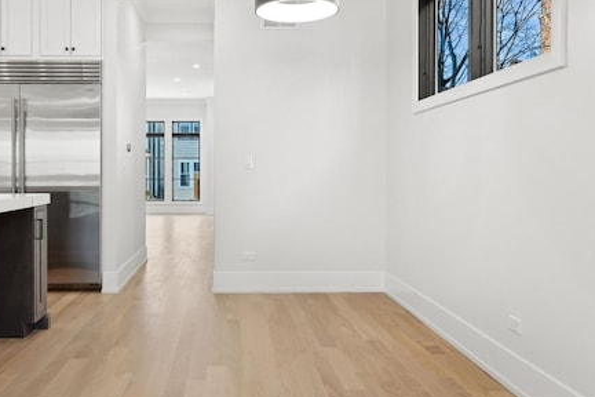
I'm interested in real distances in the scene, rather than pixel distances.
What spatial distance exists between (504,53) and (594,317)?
1526 mm

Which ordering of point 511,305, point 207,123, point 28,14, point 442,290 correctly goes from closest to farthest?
point 511,305 → point 442,290 → point 28,14 → point 207,123

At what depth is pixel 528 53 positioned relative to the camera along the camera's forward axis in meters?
2.71

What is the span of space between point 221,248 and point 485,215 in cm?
245

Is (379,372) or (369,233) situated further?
(369,233)

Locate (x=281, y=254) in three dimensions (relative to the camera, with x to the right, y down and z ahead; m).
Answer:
(-0.15, 0.51, 4.67)

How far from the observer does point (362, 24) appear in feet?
15.5

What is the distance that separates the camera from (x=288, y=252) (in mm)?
4674

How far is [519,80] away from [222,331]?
7.61 feet

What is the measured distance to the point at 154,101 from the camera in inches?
508

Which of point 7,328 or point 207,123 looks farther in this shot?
point 207,123

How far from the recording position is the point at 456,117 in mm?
3288

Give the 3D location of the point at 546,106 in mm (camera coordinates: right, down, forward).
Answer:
(1097, -409, 2372)

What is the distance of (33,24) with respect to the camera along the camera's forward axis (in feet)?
14.1

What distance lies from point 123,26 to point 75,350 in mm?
3138

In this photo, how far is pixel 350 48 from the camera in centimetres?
470

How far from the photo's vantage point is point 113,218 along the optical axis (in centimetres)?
449

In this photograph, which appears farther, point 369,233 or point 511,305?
point 369,233

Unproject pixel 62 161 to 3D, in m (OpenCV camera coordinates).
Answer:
(-2.12, -0.33, 4.38)

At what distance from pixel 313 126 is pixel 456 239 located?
6.14 feet

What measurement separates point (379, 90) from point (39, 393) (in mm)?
3680

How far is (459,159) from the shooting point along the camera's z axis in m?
3.24

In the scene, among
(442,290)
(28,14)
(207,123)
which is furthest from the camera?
(207,123)
